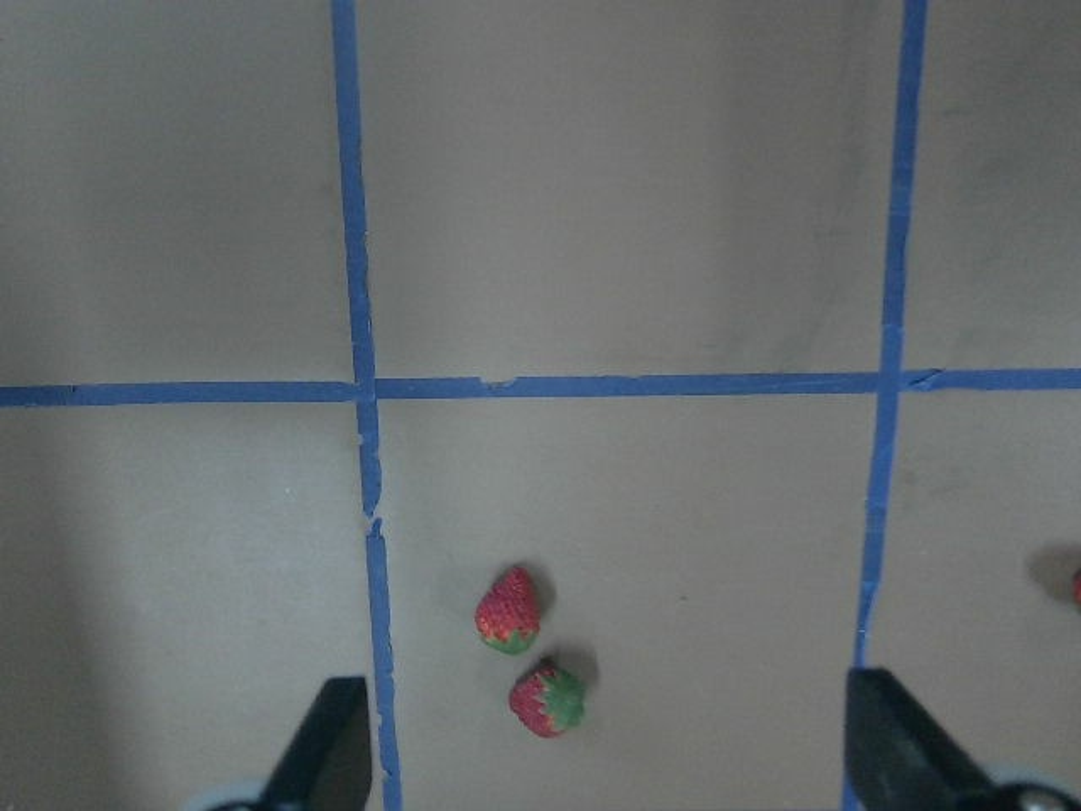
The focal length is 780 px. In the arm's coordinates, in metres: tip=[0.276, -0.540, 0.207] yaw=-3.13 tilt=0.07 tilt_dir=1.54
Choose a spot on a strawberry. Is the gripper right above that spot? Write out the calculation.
Strawberry: at (509, 615)
Spot straight below the gripper: (574, 453)
Gap right in the image ≈ -0.032 m
Gap up in the image ≈ -0.072 m
Image right, in the arm's axes = (cos(yaw), sin(yaw)) = (cos(-3.13), sin(-3.13)) = (-1.000, -0.012)
Image up, in the arm's axes = (-sin(yaw), cos(yaw)) = (0.012, -1.000)
Move = gap right × image right + gap up × image up = -0.032 × (-1.000, -0.012) + (-0.072) × (0.012, -1.000) = (0.031, 0.072) m
New position = tip + move = (0.276, -0.540) + (0.031, 0.072) = (0.307, -0.468) m
Length of the move = √(0.031² + 0.072²) = 0.078 m
Lined up (within 0.02 m)? 0.078 ≥ 0.02, so no
